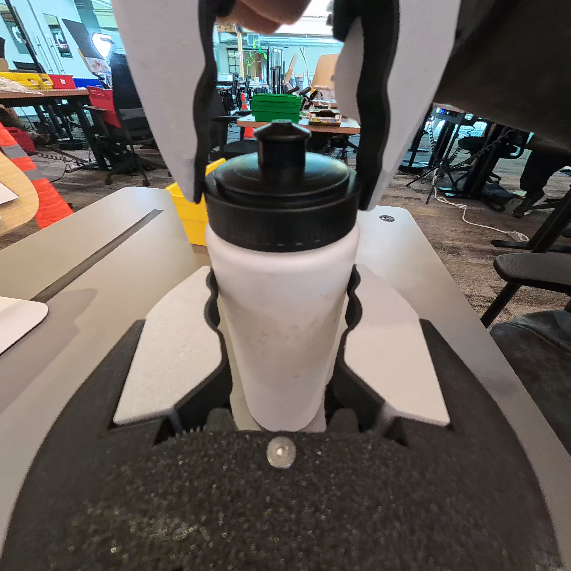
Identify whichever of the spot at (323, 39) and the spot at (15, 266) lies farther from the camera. The spot at (323, 39).
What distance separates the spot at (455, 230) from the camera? 203.1 cm.
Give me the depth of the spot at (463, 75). 16.3 cm.
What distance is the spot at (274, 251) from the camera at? 8.6 cm.
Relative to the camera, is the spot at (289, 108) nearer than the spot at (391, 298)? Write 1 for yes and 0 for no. 0
